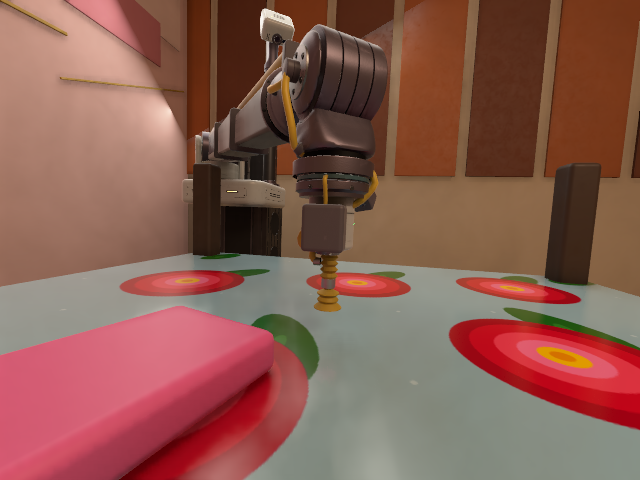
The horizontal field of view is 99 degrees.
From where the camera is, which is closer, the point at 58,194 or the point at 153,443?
the point at 153,443

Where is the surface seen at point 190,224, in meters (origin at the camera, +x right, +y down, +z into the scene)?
(-0.821, -0.098, 1.748)

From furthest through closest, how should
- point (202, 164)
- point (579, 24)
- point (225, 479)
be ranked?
1. point (579, 24)
2. point (202, 164)
3. point (225, 479)

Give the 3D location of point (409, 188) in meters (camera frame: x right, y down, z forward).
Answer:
(0.475, -0.273, 1.462)

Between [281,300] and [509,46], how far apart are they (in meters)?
1.68

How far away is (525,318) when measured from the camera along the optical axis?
332mm

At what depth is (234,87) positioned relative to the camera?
63.42 inches

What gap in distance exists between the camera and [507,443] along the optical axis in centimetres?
14.1

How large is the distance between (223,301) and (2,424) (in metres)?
0.25

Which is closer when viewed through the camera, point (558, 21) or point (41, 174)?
point (41, 174)

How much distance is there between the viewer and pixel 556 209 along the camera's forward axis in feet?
1.89

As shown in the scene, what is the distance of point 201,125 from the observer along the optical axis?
167.1 cm

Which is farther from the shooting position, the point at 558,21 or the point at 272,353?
the point at 558,21

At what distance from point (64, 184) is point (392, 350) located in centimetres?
135.7

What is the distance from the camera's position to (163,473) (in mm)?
117

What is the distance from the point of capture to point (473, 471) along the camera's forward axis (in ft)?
0.41

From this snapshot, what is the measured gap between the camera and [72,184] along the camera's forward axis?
1.08 meters

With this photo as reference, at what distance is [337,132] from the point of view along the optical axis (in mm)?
208

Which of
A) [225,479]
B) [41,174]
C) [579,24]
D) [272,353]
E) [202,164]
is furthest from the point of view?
[579,24]

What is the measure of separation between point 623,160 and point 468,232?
0.72m

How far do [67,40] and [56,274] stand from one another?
0.88 m

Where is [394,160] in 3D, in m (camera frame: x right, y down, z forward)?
(0.397, -0.423, 1.468)

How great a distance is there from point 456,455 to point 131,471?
146mm
